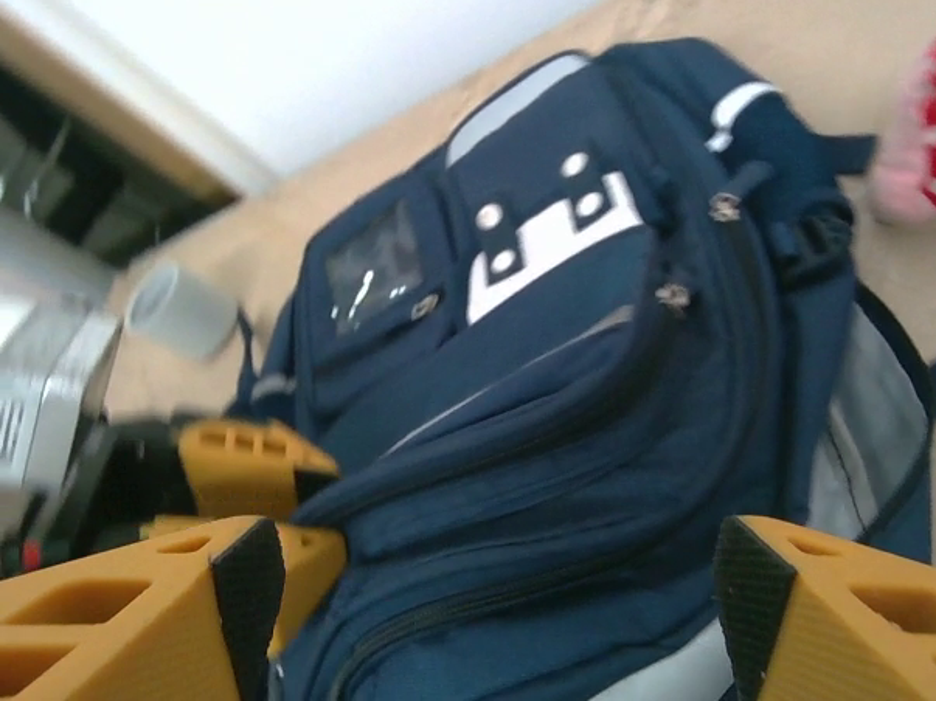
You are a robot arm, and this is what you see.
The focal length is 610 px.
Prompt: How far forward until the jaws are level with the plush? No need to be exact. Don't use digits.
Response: Nineteen centimetres

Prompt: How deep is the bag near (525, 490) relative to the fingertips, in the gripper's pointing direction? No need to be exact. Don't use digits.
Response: Nine centimetres

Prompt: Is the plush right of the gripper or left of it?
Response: Right

